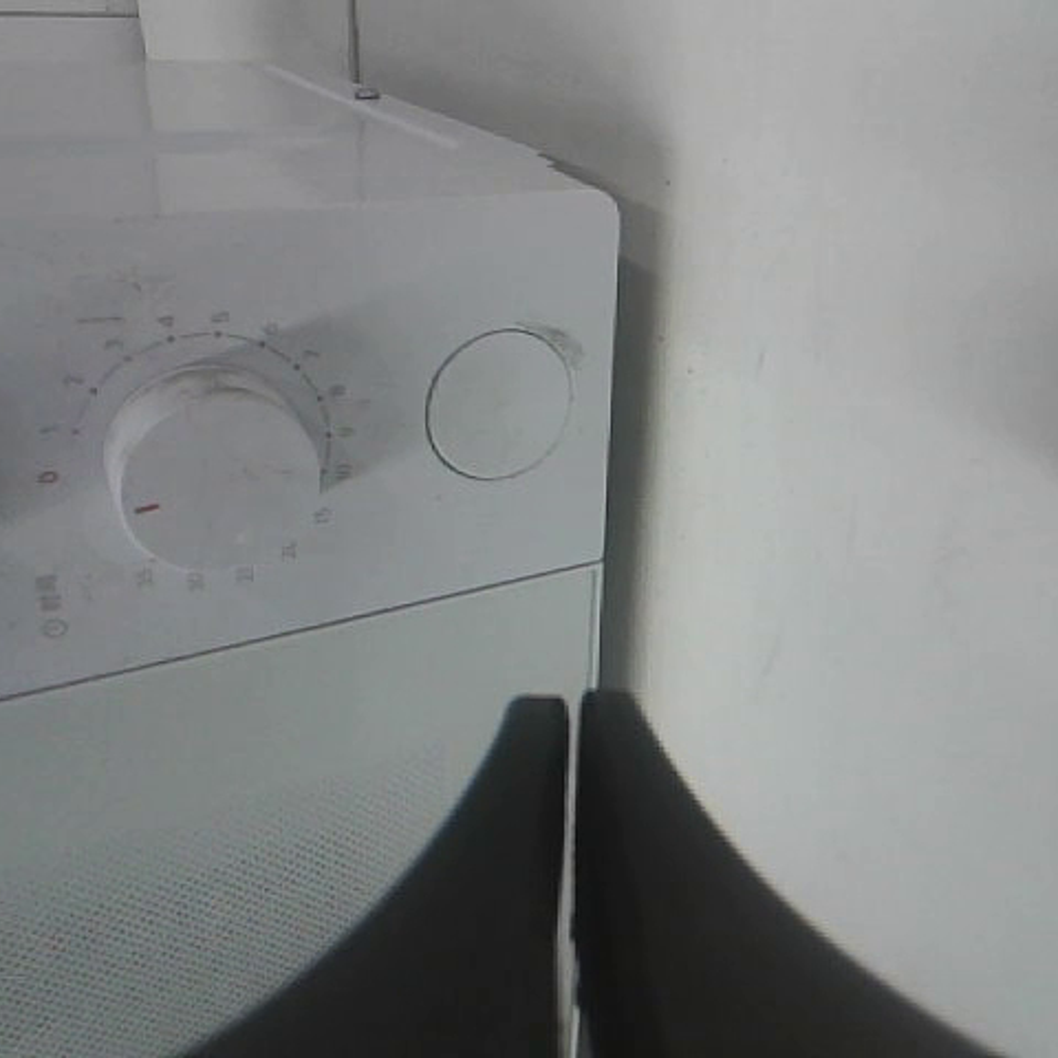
in this photo, which way does the knob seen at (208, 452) have to slide to end up at the round button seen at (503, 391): right or left? Right
is a 73 millimetres opening between the fingers wide enough for the knob? Yes
